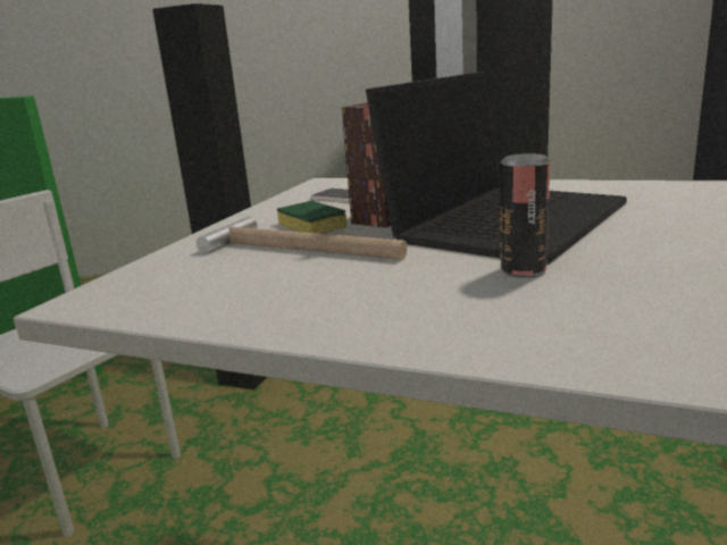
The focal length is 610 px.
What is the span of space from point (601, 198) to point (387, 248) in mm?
401

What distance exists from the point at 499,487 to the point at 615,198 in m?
1.051

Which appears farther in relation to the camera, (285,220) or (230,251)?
(285,220)

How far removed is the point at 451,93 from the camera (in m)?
0.957

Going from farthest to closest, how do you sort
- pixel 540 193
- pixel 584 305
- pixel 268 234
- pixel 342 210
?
pixel 342 210 > pixel 268 234 > pixel 540 193 > pixel 584 305

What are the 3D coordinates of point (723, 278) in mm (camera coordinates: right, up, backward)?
(386, -7, -651)

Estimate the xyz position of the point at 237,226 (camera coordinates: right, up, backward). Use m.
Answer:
(-0.190, 0.070, -0.918)

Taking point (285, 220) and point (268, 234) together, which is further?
point (285, 220)

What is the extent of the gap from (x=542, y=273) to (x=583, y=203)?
0.295m

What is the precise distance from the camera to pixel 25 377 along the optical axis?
5.122 ft

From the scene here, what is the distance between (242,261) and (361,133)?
10.33 inches

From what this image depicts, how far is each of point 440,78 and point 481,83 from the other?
0.427 feet

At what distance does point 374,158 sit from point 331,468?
48.15 inches

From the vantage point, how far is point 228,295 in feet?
2.329

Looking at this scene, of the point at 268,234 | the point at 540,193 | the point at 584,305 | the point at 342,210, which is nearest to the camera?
the point at 584,305

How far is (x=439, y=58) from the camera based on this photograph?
217.6 cm

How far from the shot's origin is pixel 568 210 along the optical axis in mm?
906

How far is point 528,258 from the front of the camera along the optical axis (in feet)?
2.238

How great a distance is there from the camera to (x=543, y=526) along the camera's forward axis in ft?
5.140

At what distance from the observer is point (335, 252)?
0.822 m

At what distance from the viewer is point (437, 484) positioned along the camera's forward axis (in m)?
1.746

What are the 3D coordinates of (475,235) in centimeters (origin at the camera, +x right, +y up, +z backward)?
(15.1, 5.0, -81.8)

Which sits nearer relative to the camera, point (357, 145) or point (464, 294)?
point (464, 294)
